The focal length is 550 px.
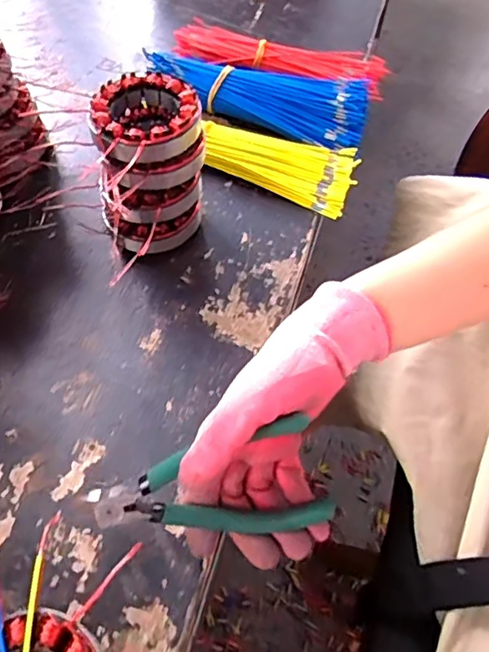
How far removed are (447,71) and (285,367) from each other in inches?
56.94

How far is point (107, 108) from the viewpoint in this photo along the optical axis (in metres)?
0.401

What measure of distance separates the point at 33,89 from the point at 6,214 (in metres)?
0.188

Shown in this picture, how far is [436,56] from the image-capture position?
151.9 cm

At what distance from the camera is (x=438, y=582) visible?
1.593 ft

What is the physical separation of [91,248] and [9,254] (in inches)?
3.11

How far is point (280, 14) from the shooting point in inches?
27.15

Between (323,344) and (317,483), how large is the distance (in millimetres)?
676

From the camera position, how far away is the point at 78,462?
1.294 ft

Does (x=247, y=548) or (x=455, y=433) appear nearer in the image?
(x=247, y=548)

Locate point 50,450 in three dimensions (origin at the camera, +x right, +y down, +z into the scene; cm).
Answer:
(-14.0, 8.7, 39.9)

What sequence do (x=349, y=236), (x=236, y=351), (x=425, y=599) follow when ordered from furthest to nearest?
(x=349, y=236) → (x=425, y=599) → (x=236, y=351)

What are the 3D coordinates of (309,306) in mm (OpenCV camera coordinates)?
(37, -14, 341)

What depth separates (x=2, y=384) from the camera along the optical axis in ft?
1.380

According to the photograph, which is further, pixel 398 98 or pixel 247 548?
pixel 398 98

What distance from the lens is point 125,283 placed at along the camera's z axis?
0.471m

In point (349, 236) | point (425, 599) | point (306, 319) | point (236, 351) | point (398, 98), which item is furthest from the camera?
point (398, 98)

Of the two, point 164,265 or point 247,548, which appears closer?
point 247,548

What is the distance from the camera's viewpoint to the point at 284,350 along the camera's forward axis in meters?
0.318

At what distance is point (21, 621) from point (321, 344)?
0.740ft

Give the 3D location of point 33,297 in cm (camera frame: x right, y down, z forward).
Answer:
(-18.7, -2.6, 47.0)

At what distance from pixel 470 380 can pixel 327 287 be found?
9.11 inches

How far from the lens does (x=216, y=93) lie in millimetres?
554
